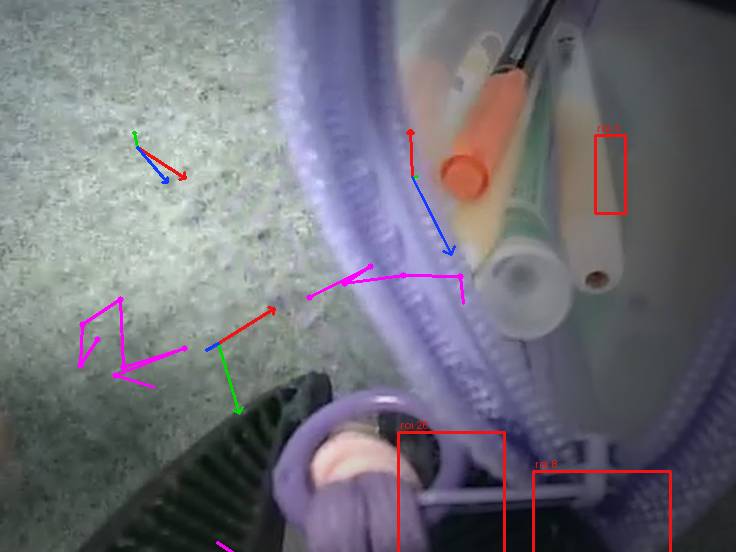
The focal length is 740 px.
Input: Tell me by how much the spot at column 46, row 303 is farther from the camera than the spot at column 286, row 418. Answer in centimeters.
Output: 16 centimetres
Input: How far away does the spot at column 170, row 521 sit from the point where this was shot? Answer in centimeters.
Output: 9 centimetres
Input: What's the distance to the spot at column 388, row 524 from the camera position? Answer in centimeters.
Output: 9 centimetres
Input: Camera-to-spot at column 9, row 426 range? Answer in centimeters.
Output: 25 centimetres
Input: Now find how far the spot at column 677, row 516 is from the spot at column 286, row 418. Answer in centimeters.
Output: 6 centimetres
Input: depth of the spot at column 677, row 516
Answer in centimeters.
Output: 10 centimetres
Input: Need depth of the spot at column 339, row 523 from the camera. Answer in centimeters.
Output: 9 centimetres
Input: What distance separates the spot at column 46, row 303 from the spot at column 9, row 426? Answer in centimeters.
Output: 5 centimetres
